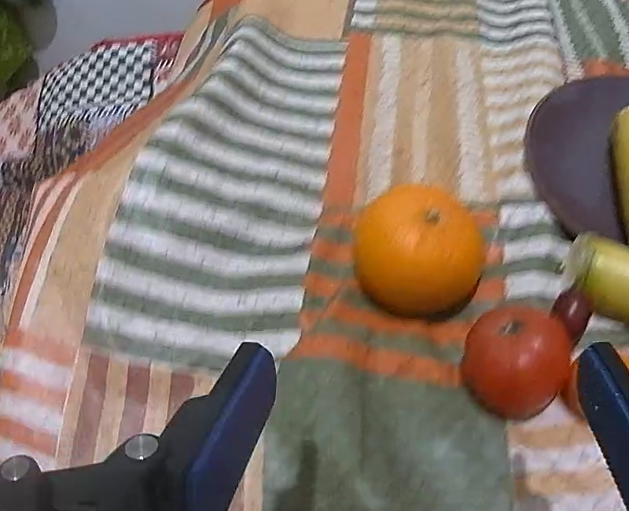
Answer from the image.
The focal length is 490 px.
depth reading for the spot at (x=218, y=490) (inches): 3
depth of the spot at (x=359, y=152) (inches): 13
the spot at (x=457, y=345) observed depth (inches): 9
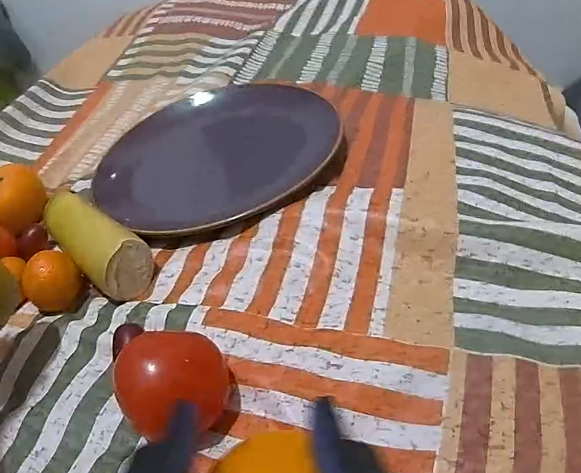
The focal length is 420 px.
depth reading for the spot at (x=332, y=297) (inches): 8
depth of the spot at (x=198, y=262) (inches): 9
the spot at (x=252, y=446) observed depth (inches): 4
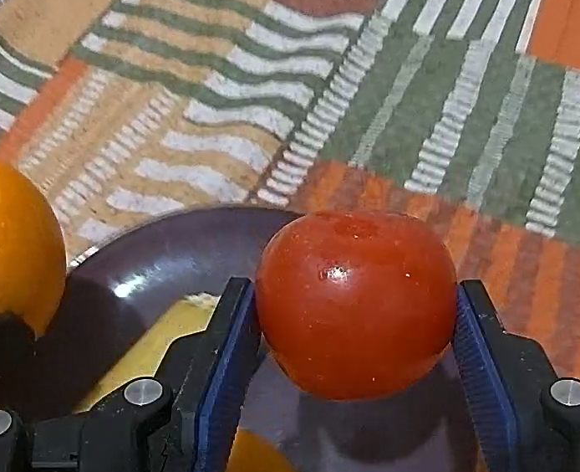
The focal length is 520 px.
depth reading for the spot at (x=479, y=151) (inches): 10
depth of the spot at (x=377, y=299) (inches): 4
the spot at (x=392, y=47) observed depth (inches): 12
